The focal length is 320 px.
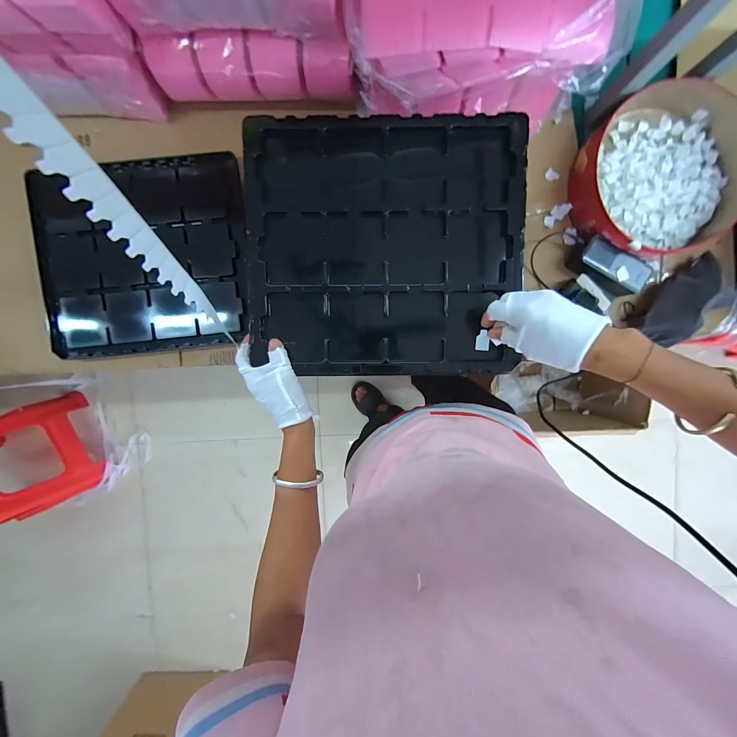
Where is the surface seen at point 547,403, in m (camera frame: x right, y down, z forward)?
(0.768, 0.148, 1.352)

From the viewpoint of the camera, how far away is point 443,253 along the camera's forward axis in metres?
0.430

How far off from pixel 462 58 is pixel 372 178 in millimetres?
200

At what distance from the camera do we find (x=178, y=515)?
132.6 centimetres

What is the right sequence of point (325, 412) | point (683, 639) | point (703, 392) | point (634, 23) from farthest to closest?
1. point (325, 412)
2. point (634, 23)
3. point (703, 392)
4. point (683, 639)

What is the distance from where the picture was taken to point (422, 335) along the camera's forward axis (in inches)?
17.28

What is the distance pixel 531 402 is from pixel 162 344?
1305 mm

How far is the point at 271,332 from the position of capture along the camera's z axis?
0.438 m

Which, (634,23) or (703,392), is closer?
(703,392)

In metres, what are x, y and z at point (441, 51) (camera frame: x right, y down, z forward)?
(0.097, -0.417, 0.415)

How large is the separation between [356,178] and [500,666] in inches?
18.99

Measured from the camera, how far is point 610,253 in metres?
0.572

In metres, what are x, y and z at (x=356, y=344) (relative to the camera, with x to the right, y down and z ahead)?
(-0.016, -0.033, 0.438)

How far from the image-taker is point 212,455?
4.587 ft

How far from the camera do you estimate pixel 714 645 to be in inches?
5.43

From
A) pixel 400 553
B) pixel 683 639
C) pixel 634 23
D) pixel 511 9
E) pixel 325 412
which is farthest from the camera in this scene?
pixel 325 412

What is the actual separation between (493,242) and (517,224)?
0.036 m

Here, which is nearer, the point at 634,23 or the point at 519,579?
the point at 519,579

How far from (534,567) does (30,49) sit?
84.9 centimetres

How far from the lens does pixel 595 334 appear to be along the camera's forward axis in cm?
31.5

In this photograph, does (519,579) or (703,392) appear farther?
(703,392)

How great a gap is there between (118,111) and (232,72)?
23.8cm

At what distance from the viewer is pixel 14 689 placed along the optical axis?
1.581 meters
